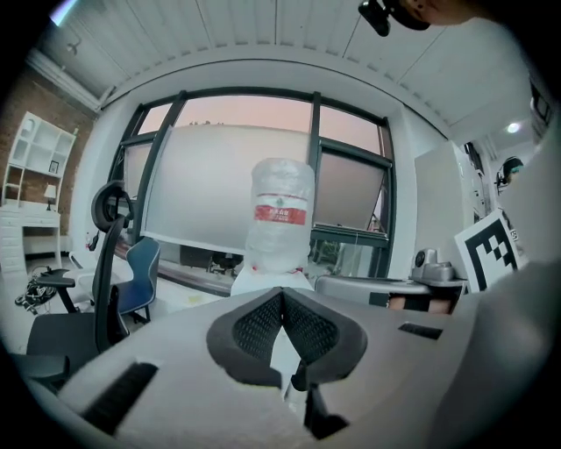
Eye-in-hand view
camera-nearest of the bottle at pixel (281, 214) and the surface at (210, 224) ... the bottle at pixel (281, 214)
depth reading for the surface at (358, 293) ... 85 millimetres
the surface at (208, 223) distance from lens ... 1138 millimetres
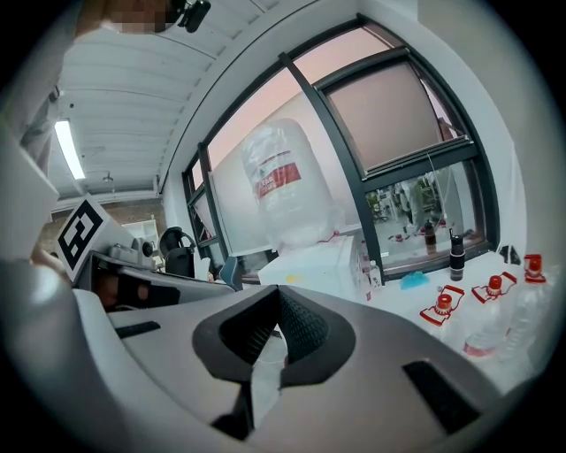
camera-nearest of the surface at (256, 262) and the dispenser at pixel (309, 264) ... the dispenser at pixel (309, 264)
depth reading for the surface at (256, 126) ... 1250 millimetres
the surface at (368, 159) distance from lens ... 811 millimetres
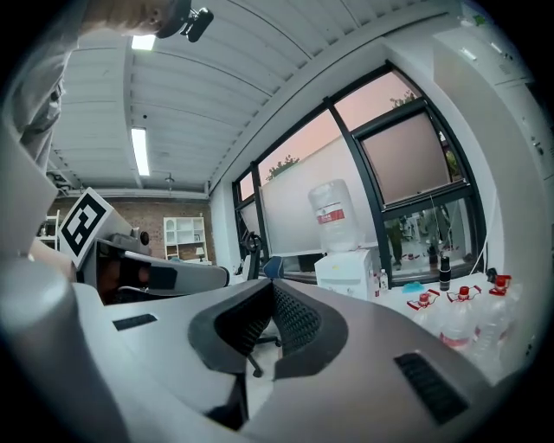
camera-nearest of the surface at (342, 203) and the dispenser at pixel (349, 270) ... the dispenser at pixel (349, 270)
depth reading for the surface at (357, 253) ... 699 millimetres
the surface at (357, 141) distance from lens ... 1127 millimetres
